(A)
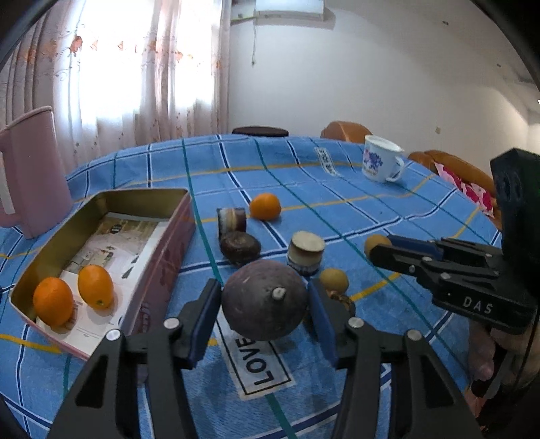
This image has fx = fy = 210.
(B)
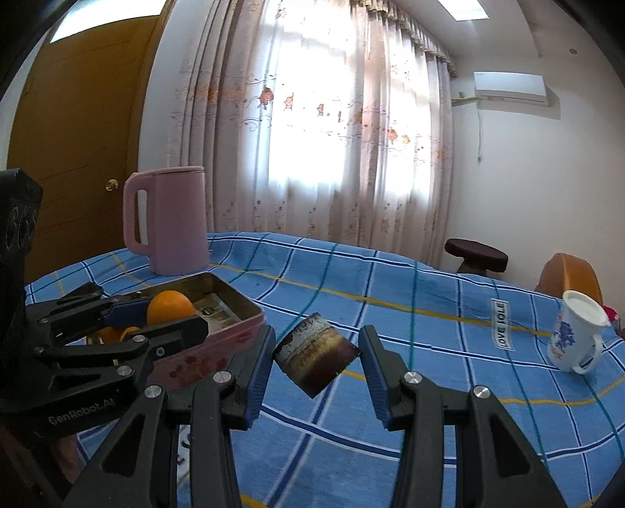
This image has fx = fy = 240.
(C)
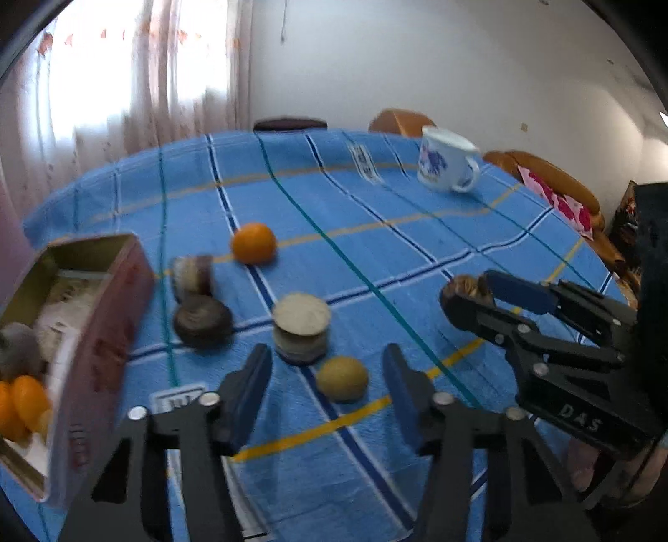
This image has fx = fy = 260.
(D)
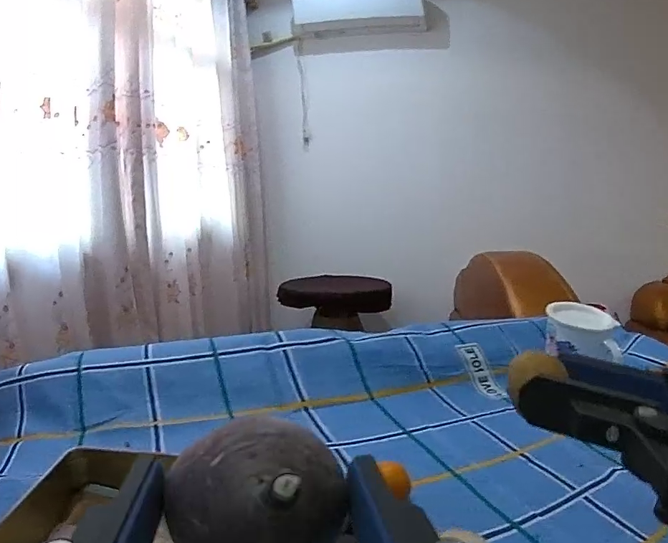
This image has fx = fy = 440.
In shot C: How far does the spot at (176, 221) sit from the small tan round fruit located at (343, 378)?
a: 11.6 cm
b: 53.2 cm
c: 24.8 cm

c

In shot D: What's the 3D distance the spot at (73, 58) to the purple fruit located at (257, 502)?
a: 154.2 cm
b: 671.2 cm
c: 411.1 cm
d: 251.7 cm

a

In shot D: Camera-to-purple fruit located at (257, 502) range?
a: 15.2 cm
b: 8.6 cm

b

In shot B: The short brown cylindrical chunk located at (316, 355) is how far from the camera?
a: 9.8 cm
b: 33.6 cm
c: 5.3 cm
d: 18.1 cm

a

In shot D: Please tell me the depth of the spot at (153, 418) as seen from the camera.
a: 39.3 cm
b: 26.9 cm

a

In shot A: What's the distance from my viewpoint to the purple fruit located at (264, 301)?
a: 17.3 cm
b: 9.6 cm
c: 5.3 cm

b

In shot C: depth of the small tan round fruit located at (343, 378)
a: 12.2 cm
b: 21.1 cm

a

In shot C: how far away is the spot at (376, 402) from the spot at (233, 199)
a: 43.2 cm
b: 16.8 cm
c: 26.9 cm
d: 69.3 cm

c

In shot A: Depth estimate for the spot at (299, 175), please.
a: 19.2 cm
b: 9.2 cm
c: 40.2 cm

c

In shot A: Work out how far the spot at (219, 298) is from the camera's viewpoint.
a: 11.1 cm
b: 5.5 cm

a

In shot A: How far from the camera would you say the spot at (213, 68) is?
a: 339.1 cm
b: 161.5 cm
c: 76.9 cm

b

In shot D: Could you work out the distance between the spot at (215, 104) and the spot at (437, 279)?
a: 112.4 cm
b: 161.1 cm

b

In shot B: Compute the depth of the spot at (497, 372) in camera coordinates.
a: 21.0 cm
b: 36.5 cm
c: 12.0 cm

a

